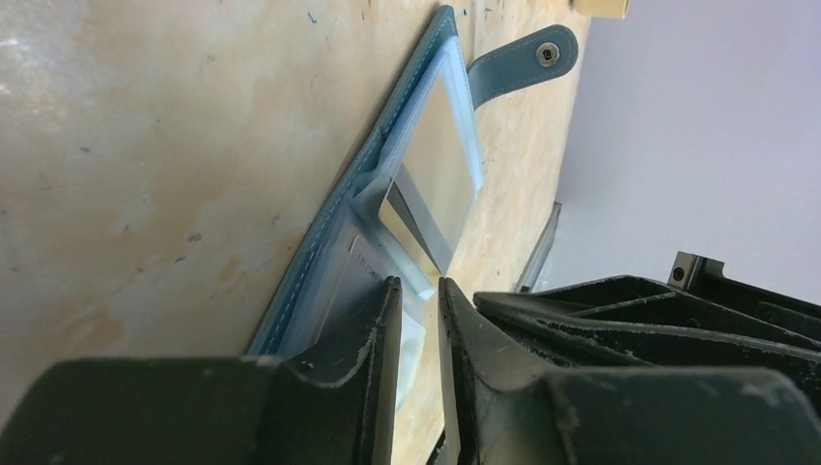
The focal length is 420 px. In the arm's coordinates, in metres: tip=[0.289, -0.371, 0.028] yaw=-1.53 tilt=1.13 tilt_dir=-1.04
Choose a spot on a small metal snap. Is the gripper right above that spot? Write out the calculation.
Small metal snap: pixel (548, 48)
Going straight down, the gripper lands at: (397, 281)
Error right in the picture ~ 0.083 m
Error up in the picture ~ 0.078 m
Picture right, in the arm's axes = (cos(yaw), sin(yaw)) = (cos(-1.53), sin(-1.53)) = (0.041, -0.999)
Picture up, in the arm's axes = (-sin(yaw), cos(yaw)) = (0.999, 0.041)
Move = error right * picture right + error up * picture up = 0.083 * (0.041, -0.999) + 0.078 * (0.999, 0.041) = (0.081, -0.080) m
Goal = tip + move = (0.289, -0.371) + (0.081, -0.080) = (0.370, -0.451) m
Distance to move = sqrt(0.081**2 + (-0.080)**2) = 0.114 m
Lined up (within 0.02 m)? 0.114 >= 0.02, so no
